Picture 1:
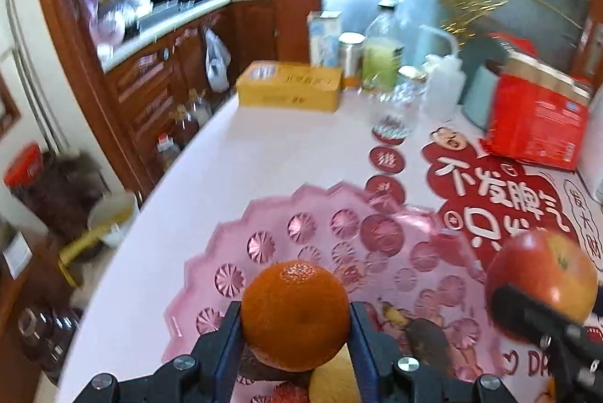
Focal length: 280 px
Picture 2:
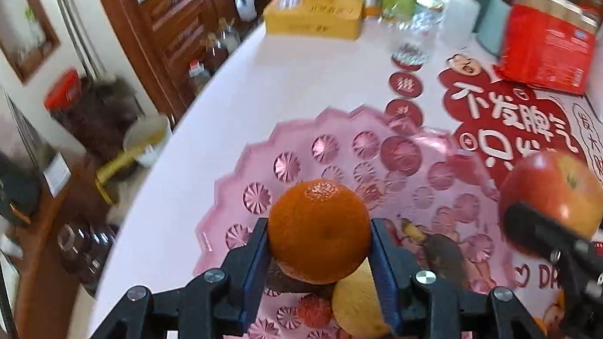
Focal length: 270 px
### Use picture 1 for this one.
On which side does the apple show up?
right

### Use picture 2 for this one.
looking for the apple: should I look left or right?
right

